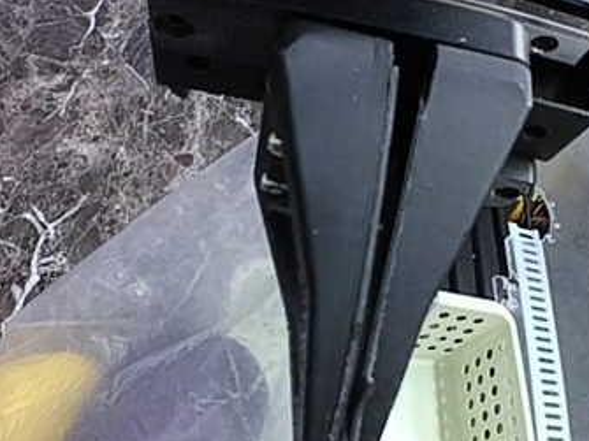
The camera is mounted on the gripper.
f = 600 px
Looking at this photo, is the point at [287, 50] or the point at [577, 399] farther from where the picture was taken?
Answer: The point at [577, 399]
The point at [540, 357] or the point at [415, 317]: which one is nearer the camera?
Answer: The point at [415, 317]
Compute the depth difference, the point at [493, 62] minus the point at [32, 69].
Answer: -42.3 centimeters
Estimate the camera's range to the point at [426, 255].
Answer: 10.0 centimeters
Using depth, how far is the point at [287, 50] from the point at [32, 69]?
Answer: 50.6 centimeters
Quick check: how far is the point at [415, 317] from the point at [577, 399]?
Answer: 48.3 centimeters
